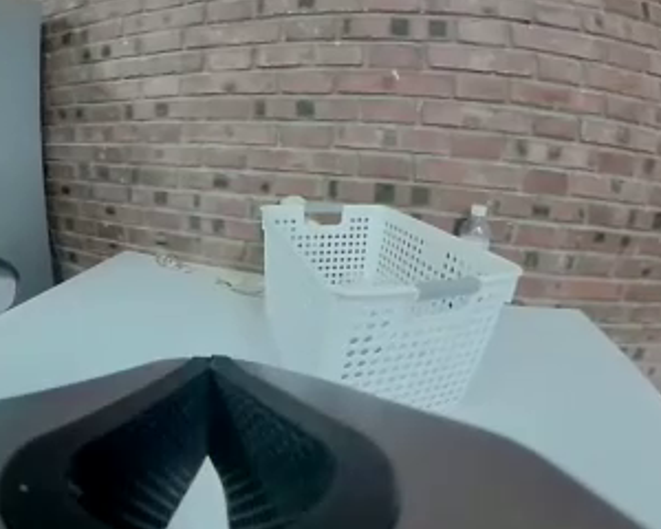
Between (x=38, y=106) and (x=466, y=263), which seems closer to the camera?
(x=466, y=263)

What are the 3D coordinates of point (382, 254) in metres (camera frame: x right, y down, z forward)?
(0.102, -0.019, 0.684)

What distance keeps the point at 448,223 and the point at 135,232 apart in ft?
2.622

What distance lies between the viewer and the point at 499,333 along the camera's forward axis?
2.246 feet

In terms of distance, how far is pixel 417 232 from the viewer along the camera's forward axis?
0.584 meters

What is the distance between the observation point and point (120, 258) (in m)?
0.778

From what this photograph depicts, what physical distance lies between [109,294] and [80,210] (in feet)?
1.349

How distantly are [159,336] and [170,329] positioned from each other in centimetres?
2.9

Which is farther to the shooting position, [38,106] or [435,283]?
[38,106]

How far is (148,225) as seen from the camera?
80.6 cm

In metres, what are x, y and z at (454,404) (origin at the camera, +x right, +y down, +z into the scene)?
(0.179, 0.195, 0.478)

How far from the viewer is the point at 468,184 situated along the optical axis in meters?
0.716

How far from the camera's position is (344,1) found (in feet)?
1.916

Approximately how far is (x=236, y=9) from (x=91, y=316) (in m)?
0.742

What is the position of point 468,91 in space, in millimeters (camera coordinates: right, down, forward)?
(304, -339, 646)

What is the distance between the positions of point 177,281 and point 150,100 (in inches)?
18.41

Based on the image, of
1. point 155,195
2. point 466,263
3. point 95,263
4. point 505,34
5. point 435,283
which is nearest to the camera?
point 435,283

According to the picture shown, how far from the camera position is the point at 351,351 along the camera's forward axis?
0.354 metres

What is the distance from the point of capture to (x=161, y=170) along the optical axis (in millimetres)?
746

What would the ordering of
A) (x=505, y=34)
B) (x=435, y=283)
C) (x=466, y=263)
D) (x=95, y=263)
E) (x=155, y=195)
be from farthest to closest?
1. (x=95, y=263)
2. (x=155, y=195)
3. (x=505, y=34)
4. (x=466, y=263)
5. (x=435, y=283)

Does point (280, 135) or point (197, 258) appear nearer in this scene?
point (280, 135)

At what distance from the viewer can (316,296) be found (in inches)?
13.97

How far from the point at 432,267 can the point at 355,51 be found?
18.00 inches
